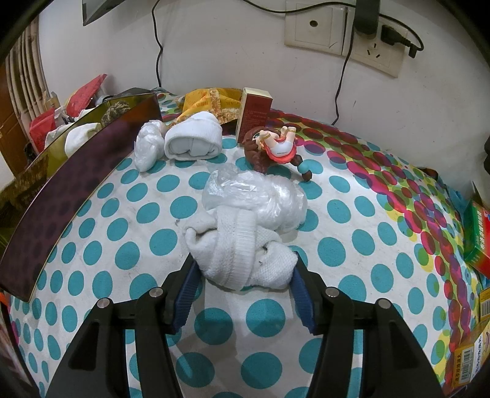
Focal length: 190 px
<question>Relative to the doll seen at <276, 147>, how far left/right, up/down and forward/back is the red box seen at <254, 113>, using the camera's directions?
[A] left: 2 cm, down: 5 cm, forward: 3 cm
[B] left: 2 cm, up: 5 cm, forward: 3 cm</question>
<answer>B</answer>
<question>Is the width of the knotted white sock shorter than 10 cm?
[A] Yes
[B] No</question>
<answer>A</answer>
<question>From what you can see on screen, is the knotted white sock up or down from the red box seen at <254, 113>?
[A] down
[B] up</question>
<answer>A</answer>
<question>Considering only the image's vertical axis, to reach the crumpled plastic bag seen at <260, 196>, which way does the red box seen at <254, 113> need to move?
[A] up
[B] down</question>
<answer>B</answer>
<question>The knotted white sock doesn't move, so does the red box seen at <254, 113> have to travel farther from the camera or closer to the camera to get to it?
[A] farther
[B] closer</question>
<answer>B</answer>
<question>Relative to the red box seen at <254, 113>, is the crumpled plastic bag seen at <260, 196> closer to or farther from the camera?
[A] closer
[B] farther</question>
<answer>A</answer>
